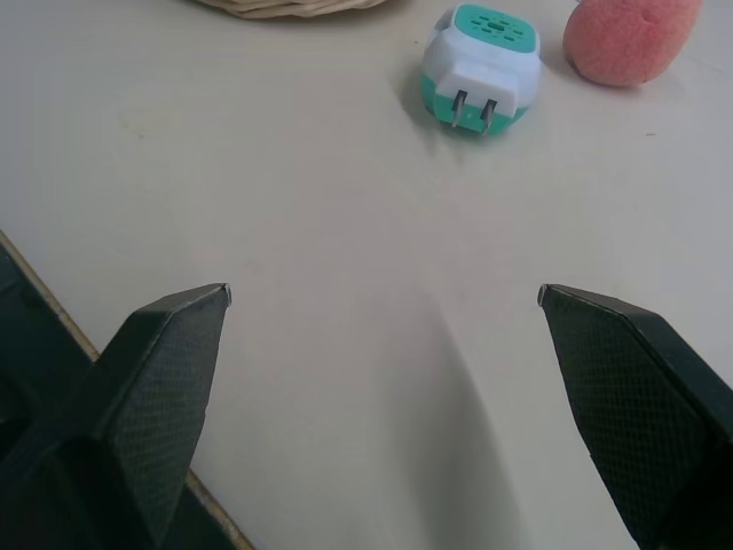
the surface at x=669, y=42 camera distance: 23.0 cm
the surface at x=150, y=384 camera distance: 6.4 cm
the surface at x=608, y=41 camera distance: 23.3 cm
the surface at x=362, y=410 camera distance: 12.7 cm
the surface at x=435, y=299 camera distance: 15.5 cm
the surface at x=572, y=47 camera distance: 24.6 cm
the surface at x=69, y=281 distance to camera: 13.9 cm
